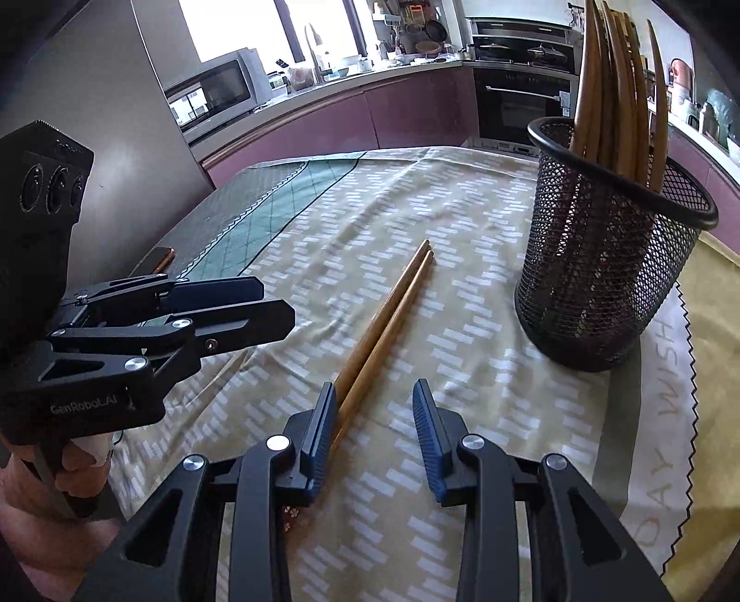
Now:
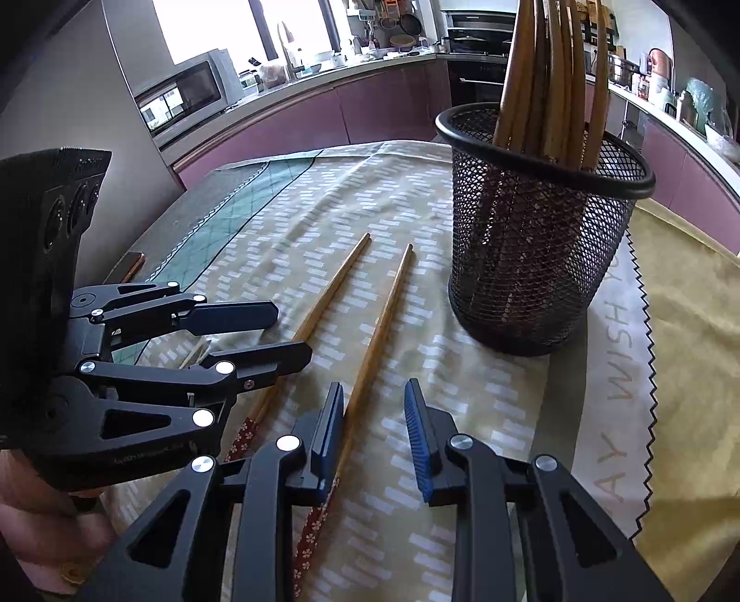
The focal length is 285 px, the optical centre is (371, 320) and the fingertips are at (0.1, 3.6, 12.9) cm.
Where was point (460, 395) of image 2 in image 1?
[533, 410]
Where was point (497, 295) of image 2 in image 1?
[570, 311]
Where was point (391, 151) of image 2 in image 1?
[439, 157]
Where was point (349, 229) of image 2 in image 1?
[405, 234]
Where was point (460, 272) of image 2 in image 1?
[532, 285]
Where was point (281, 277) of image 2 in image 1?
[335, 280]
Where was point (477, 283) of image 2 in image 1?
[550, 297]
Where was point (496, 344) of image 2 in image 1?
[564, 359]
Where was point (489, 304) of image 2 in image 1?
[563, 319]
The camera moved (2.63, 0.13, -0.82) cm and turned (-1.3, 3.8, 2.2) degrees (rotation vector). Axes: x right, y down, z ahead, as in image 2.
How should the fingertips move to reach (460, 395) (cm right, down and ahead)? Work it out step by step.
In image 1: (533, 410)
Lens distortion: too large to triangulate
Estimated depth ≈ 12.3 cm
Right of the camera ≈ 4.1 cm
Down from the camera ≈ 3.4 cm
From the fingertips = (right, down, depth) - fingertips = (4.1, 3.4, 12.3) - (0.1, 3.6, 12.9) = (4.0, -0.2, -0.6) cm
If I closed now, would that point be between the fingertips? maybe
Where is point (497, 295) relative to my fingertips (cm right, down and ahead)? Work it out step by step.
In image 1: (570, 311)
Lens distortion: too large to triangulate
Estimated depth ≈ 11.0 cm
Right of the camera ≈ 5.3 cm
Down from the camera ≈ -1.0 cm
From the fingertips = (right, down, depth) - fingertips = (5.3, -1.0, 11.0) - (0.1, 3.6, 12.9) = (5.2, -4.6, -1.9) cm
If I closed now, would that point be between the fingertips? no
